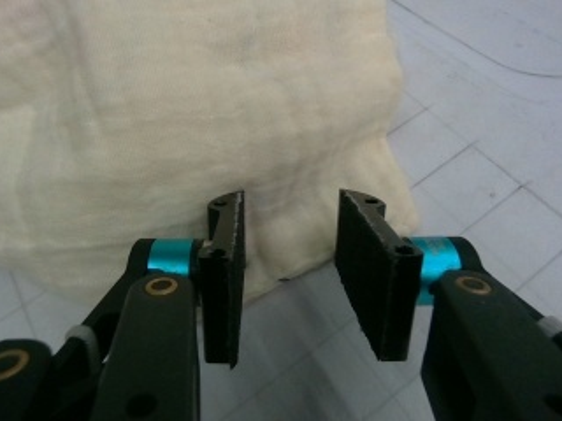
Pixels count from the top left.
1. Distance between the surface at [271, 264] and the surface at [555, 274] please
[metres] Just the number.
0.078
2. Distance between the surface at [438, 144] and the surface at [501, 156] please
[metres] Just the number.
0.019
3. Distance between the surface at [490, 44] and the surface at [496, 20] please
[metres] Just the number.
0.015
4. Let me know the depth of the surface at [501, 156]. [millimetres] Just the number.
127
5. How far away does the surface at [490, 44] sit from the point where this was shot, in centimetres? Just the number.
14.9
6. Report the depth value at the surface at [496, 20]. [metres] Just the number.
0.155
